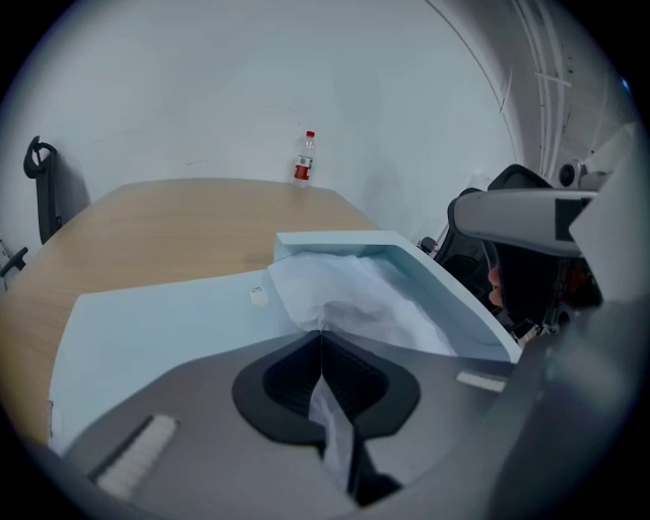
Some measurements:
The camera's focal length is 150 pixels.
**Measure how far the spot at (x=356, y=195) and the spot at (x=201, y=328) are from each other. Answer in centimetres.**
84.4

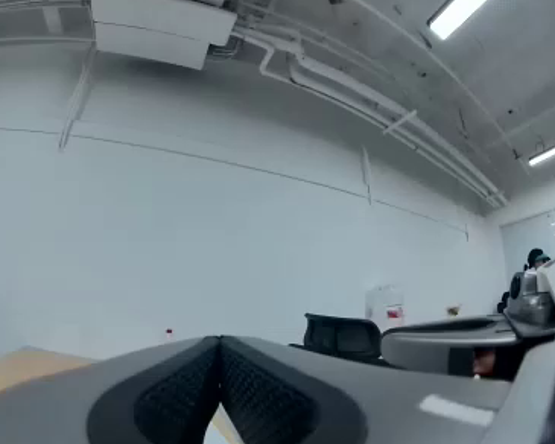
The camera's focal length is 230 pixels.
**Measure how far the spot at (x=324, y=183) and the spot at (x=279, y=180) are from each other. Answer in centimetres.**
47.0

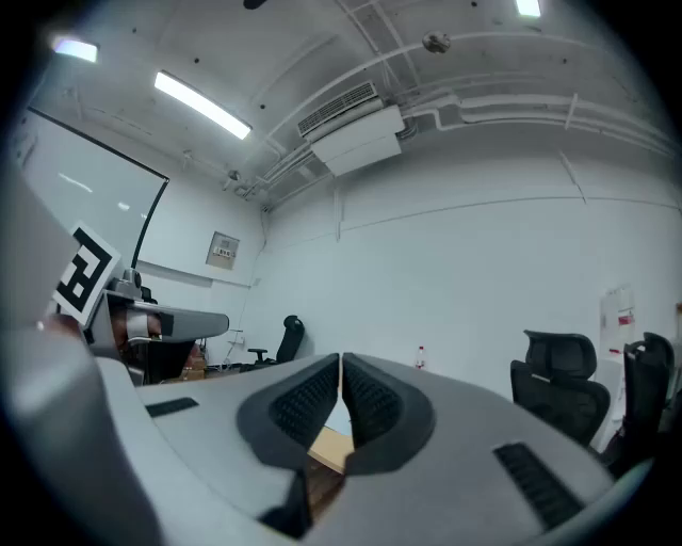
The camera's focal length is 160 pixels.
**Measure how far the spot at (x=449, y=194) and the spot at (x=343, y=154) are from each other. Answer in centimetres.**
115.5

